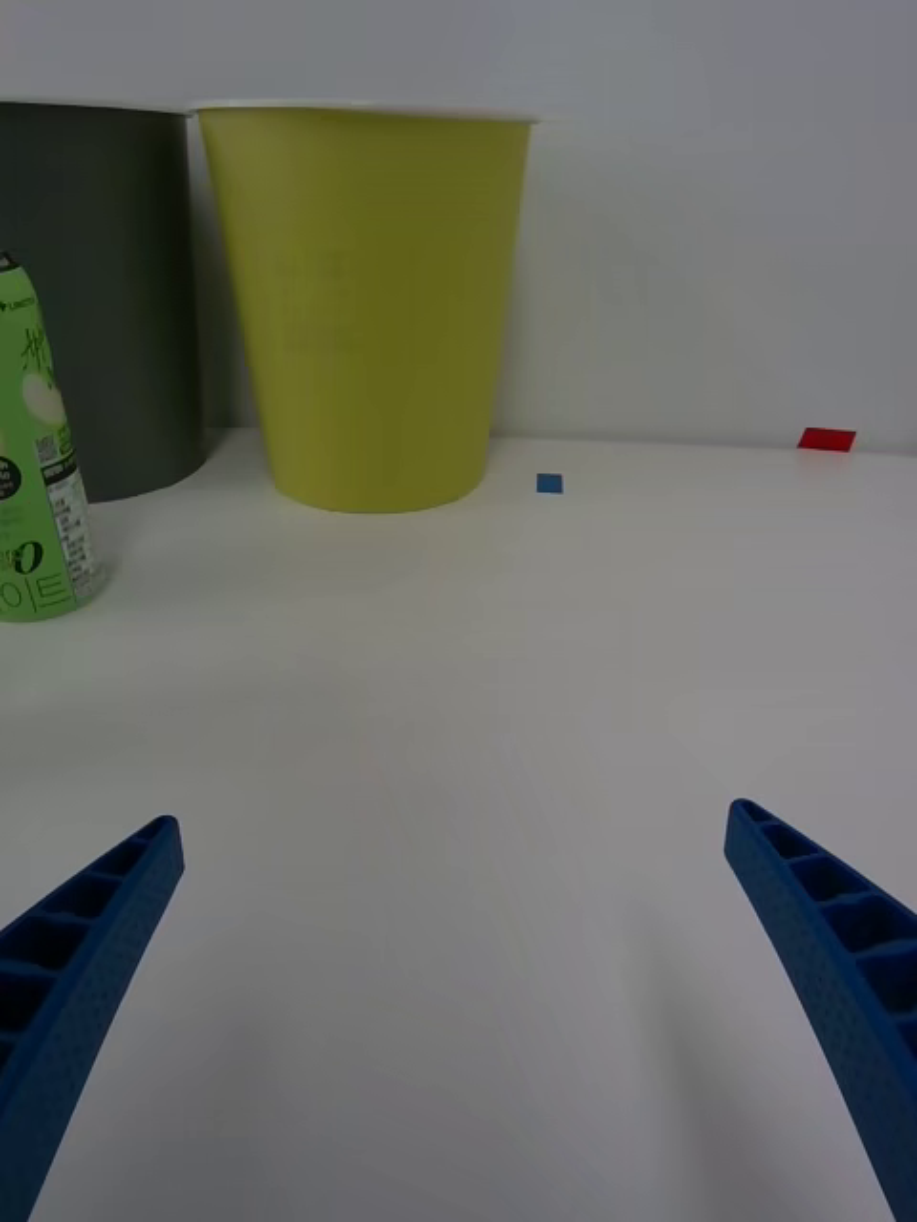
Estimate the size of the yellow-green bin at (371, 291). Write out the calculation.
Physical size ≈ 22.5 cm
Edge pixels: (345, 508), (365, 108)
Size in the image = sqrt((365 - 345)^2 + (508 - 108)^2) = 400 px
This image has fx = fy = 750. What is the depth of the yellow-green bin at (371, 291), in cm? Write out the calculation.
Distance = focal length * physical size / size in the image = 750 * 22.5 / 400 = 42.2 cm
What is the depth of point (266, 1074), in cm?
19.7
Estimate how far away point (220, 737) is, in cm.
30.9
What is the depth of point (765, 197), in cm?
54.2
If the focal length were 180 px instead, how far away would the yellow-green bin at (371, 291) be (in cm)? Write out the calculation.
Distance = focal length * physical size / size in the image = 180 * 22.5 / 400 = 10.1 cm
